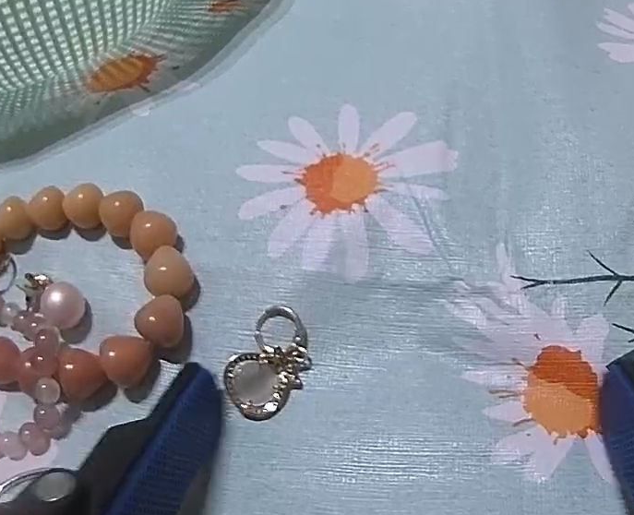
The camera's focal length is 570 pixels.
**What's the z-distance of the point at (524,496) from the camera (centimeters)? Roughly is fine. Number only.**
9

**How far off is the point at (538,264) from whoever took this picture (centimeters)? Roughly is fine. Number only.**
12

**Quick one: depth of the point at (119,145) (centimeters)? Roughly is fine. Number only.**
16

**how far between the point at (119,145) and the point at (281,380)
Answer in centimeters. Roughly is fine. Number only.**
9

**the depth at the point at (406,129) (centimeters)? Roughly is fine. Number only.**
15

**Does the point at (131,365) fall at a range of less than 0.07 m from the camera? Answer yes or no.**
no

